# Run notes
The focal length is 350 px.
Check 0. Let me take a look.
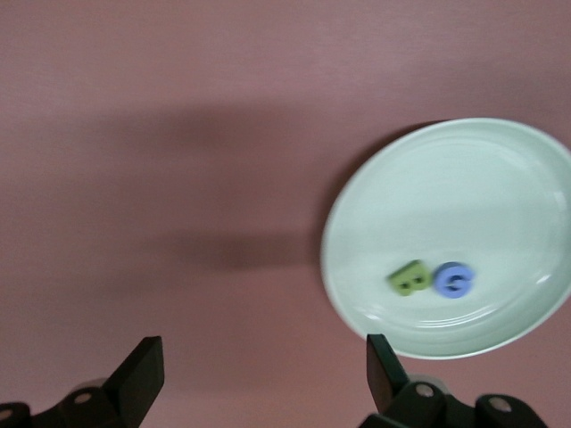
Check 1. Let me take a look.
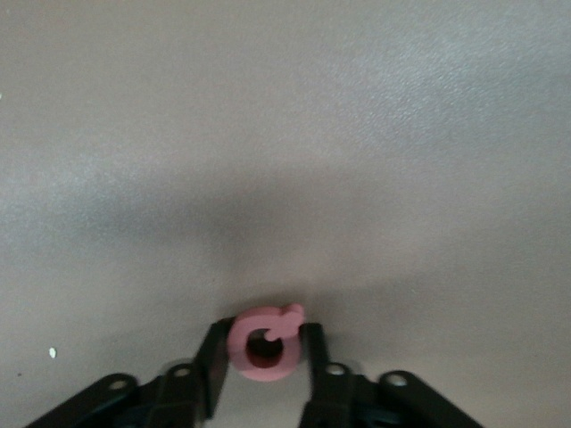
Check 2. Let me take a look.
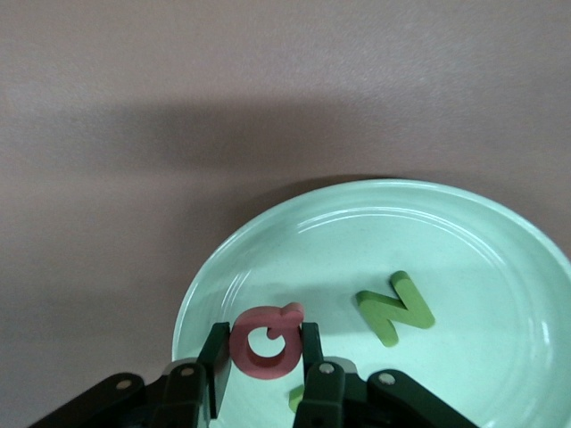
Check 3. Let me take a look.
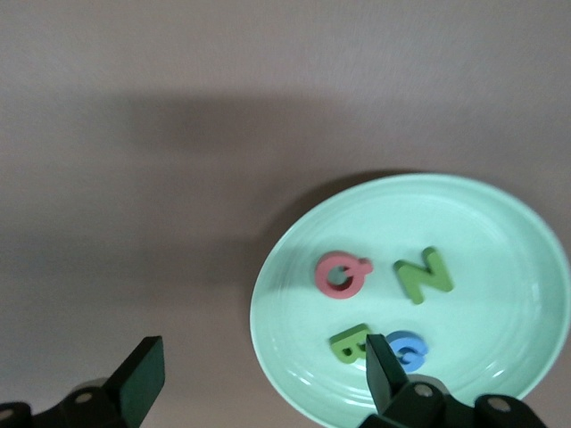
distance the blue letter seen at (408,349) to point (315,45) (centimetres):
21.0
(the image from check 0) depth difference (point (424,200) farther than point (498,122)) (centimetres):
4.0
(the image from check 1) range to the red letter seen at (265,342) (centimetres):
15.4
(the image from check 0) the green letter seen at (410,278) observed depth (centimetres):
28.2
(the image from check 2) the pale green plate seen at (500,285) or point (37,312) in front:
pale green plate seen at (500,285)
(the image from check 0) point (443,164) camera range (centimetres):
25.5
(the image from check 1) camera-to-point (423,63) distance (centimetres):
13.2
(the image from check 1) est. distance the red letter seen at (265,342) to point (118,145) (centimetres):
10.6
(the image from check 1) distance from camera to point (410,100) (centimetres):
13.4
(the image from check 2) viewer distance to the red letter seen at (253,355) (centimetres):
15.2
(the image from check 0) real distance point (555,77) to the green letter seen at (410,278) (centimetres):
17.6
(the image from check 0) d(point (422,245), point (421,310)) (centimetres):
6.1
